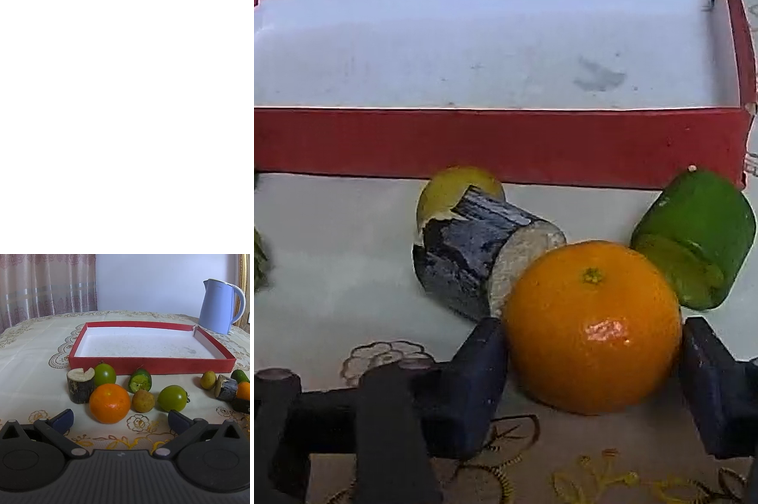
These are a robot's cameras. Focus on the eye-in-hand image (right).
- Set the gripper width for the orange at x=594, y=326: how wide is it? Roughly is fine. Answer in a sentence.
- I'd estimate 4 centimetres.
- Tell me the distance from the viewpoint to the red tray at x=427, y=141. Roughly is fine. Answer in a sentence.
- Its depth is about 22 centimetres.
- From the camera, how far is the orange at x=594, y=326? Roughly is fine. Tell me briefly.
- Somewhere near 12 centimetres.
